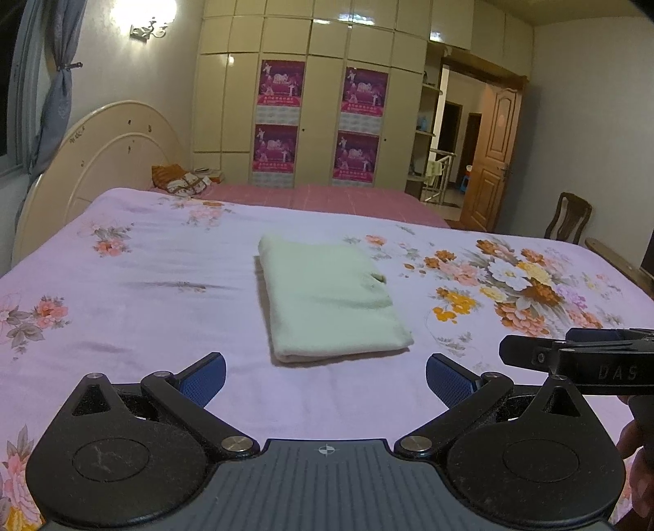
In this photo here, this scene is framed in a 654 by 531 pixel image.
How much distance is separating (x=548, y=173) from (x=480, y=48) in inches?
58.72

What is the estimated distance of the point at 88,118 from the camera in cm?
92.3

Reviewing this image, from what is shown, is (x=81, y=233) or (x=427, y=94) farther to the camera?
(x=427, y=94)

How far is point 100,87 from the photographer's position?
3.185 feet

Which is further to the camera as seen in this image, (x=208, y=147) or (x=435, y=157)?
(x=435, y=157)

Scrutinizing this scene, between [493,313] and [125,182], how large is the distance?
1.815 m

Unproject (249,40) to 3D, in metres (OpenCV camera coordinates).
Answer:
(-0.685, -2.167, 2.026)

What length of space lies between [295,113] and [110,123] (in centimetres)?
175.7

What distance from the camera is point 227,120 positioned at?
2.415m

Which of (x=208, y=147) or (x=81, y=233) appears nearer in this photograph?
(x=81, y=233)

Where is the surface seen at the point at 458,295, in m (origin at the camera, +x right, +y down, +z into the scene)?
(0.285, 0.026, 0.611)

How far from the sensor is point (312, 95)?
239.6 cm

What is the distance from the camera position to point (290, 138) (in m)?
2.592

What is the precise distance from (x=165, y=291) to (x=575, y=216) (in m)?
3.028

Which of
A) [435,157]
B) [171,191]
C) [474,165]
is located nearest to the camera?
[171,191]

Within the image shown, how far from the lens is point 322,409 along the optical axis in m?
0.339

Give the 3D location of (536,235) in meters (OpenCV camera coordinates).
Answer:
(2.189, -0.493, 2.604)

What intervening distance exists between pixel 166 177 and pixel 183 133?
28.51 inches

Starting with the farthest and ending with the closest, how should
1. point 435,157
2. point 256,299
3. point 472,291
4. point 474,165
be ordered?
point 435,157, point 474,165, point 472,291, point 256,299

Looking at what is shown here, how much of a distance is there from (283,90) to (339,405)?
2.767m

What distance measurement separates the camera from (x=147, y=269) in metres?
0.524

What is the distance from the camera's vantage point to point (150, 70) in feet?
4.516

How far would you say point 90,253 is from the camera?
507 millimetres
